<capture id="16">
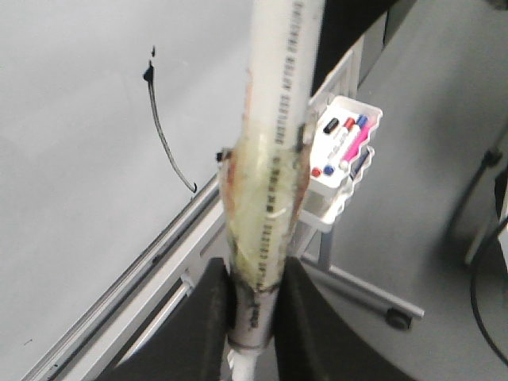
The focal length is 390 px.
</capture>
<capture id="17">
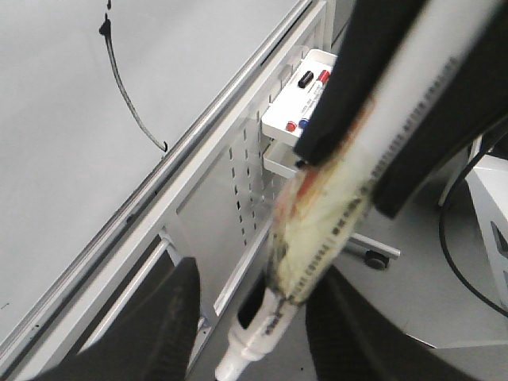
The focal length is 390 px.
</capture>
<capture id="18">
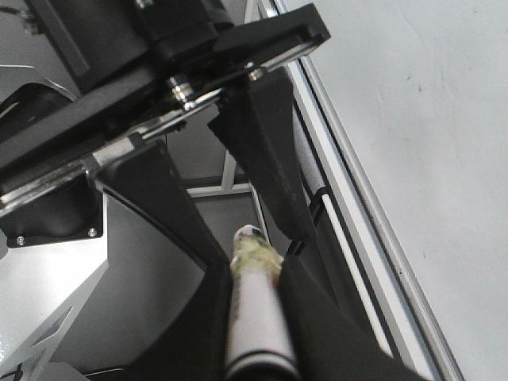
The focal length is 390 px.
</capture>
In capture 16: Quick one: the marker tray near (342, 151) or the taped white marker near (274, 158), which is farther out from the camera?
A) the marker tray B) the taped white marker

A

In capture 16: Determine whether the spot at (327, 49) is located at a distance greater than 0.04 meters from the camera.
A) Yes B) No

A

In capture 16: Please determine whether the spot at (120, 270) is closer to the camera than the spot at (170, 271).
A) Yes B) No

A

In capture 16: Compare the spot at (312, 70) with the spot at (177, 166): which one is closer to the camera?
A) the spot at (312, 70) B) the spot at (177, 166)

A

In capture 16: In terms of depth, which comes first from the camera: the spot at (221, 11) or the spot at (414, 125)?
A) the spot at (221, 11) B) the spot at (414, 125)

A

